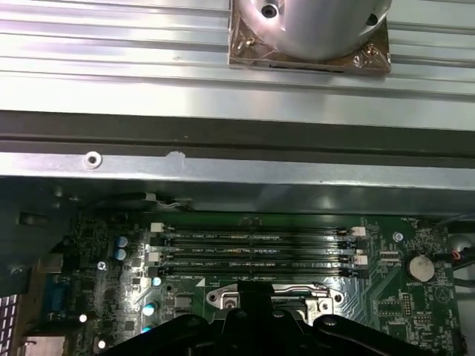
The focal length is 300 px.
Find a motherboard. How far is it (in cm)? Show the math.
Location: (141, 270)
Endpoints: (47, 283), (453, 282)
Span in the image = sqrt((453 - 47)^2 + (283 - 282)^2) = 406 px
True span: about 30.8 cm
Depth = focal length * true span / span in the image = 300 * 30.8 / 406 = 22.8 cm
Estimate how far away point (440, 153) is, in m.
0.09
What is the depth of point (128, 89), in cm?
26.1
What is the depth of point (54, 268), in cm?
19.3
